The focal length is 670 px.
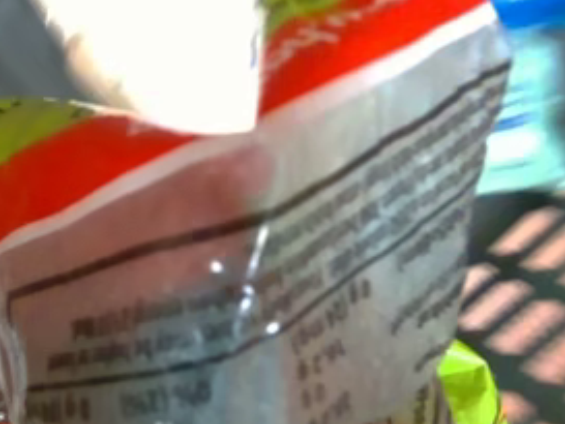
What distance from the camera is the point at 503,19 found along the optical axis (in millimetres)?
264

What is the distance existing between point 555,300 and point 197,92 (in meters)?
0.152

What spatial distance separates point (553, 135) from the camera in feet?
0.970

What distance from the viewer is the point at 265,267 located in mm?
61

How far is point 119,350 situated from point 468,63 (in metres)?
0.044

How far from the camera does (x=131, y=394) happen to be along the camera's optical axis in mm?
59

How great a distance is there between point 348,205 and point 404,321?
0.013m

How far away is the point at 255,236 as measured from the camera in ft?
0.199

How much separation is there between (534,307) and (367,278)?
216 mm

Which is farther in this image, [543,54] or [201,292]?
[543,54]

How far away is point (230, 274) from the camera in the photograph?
6.0 cm

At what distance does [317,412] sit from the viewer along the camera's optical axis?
0.063 meters

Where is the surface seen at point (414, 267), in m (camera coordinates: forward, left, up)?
(0.068, -0.013, -0.006)

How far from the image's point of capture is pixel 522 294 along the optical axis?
27.0 centimetres

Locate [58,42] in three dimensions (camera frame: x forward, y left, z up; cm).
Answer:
(27.2, 9.3, 7.1)

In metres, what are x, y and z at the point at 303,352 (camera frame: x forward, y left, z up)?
(0.062, -0.002, -0.013)

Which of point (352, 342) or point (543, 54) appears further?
point (543, 54)

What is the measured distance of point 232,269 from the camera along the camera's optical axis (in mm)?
60
